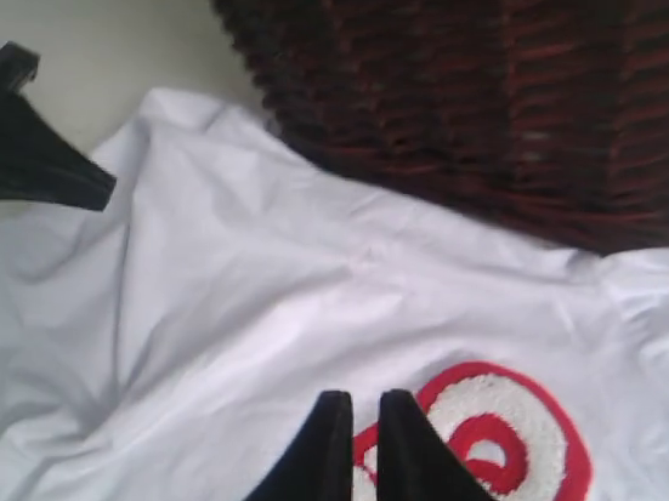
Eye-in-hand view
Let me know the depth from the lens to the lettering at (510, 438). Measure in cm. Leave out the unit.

28.0

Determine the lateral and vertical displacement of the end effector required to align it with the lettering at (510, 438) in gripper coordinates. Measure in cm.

right by 6.9, down by 9.7

